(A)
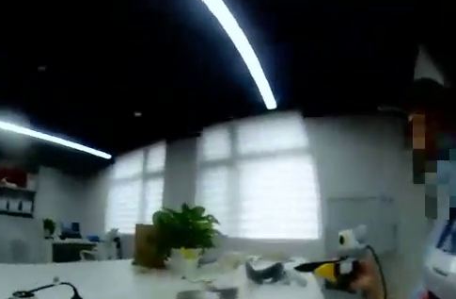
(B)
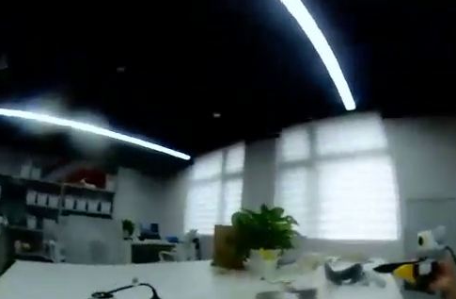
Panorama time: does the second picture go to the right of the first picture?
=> No
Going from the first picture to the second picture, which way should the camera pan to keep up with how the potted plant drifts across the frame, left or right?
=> Right
